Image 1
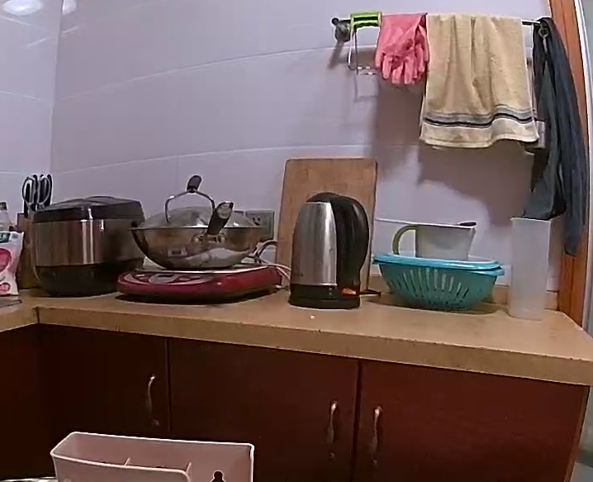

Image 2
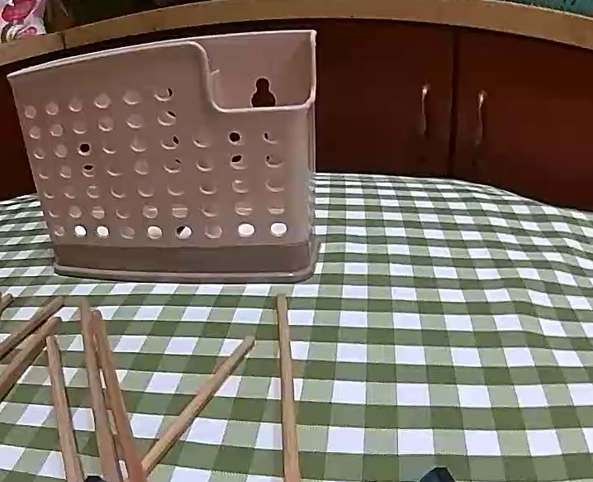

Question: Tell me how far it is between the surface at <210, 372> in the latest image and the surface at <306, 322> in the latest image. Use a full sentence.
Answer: The direct distance between the surface at <210, 372> in the latest image and the surface at <306, 322> in the latest image works out to 0.062 m.

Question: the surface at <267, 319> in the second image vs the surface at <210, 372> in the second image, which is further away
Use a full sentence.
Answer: Between the surface at <267, 319> in the second image and the surface at <210, 372> in the second image, the one lying at greater depth is the surface at <267, 319> in the second image.

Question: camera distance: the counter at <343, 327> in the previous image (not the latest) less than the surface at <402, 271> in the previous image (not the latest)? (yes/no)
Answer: yes

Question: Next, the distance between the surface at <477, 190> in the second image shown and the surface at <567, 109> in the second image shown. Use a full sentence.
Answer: The distance separating the surface at <477, 190> in the second image shown and the surface at <567, 109> in the second image shown is roughly 0.216 m.

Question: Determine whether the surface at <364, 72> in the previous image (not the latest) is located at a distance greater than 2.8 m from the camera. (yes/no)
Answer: no

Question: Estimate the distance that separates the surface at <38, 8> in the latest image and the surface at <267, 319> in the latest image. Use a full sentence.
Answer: The distance of the surface at <38, 8> in the latest image from the surface at <267, 319> in the latest image is about 1.188 m.

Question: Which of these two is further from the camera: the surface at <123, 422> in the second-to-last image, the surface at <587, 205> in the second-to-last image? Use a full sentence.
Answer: Between the surface at <123, 422> in the second-to-last image and the surface at <587, 205> in the second-to-last image, the object deeper in the scene is the surface at <587, 205> in the second-to-last image.

